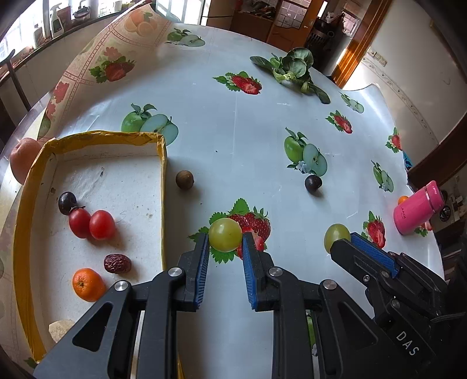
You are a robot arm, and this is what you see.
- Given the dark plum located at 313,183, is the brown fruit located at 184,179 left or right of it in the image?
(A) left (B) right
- A
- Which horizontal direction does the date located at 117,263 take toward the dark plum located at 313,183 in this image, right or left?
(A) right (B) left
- A
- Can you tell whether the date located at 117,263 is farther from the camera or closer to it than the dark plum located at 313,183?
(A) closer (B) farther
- A
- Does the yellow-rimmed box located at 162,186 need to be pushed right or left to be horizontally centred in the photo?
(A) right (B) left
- A
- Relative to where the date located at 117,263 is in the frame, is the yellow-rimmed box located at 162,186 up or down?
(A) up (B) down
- A
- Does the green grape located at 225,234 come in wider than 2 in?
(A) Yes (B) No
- B
